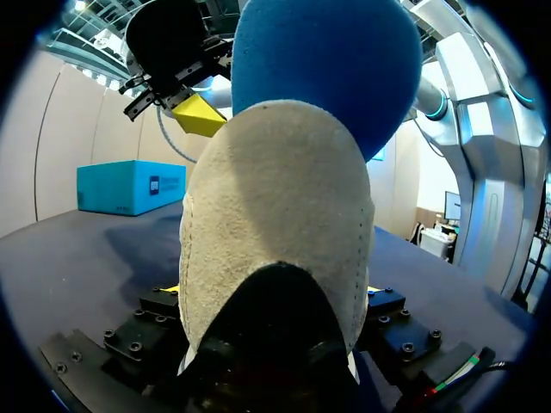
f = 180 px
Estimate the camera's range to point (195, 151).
about 2.42 m

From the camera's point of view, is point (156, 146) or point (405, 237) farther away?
point (405, 237)

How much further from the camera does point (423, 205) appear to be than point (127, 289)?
about 2.16 m

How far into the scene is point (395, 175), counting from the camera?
about 2.14 m

